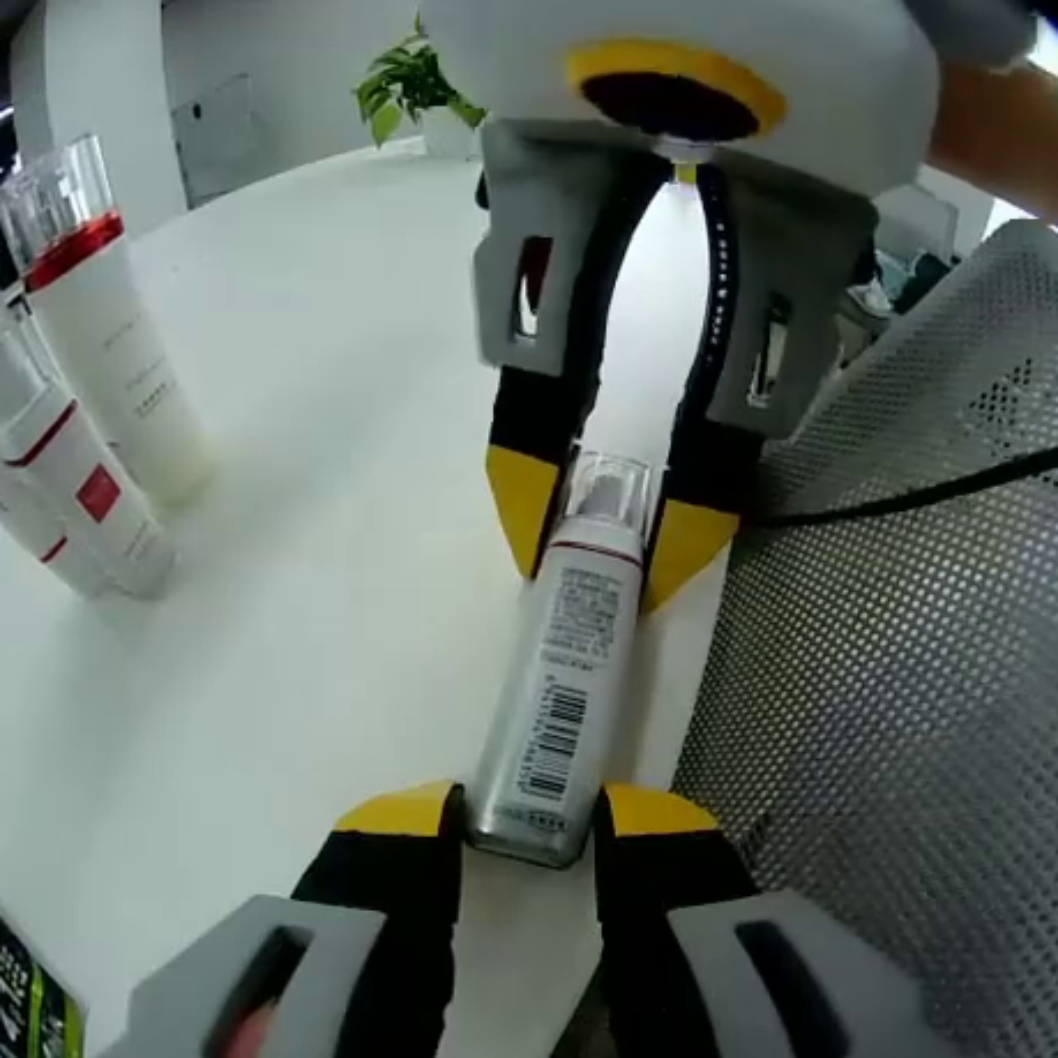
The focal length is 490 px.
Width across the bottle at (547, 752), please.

2.8 cm

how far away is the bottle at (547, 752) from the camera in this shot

10.4 cm

